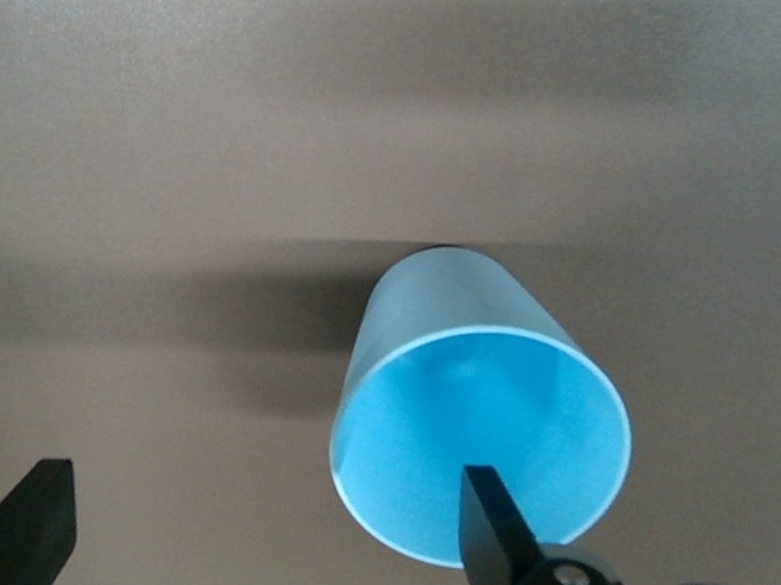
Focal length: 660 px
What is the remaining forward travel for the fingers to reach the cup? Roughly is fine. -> 9 cm
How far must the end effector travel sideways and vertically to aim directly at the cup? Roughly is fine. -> Right 7 cm / up 1 cm
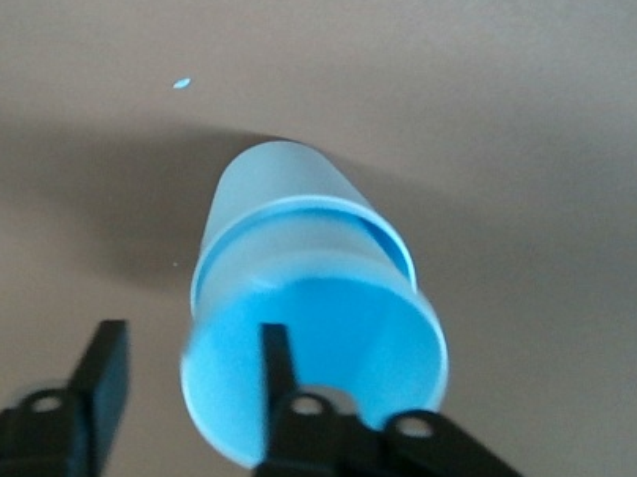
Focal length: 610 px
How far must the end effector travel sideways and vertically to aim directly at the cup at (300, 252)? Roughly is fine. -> Right 3 cm / up 3 cm
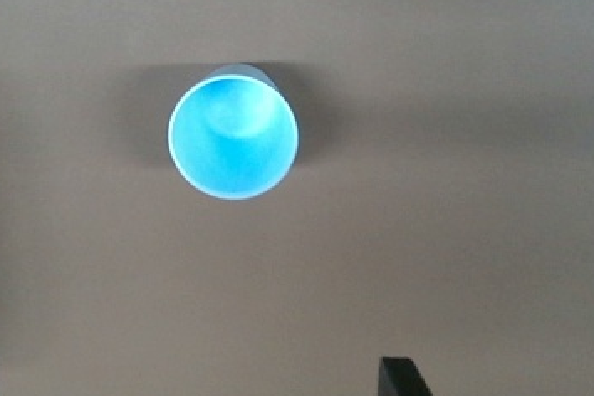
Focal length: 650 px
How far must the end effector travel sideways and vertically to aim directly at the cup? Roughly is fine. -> Right 1 cm / up 5 cm
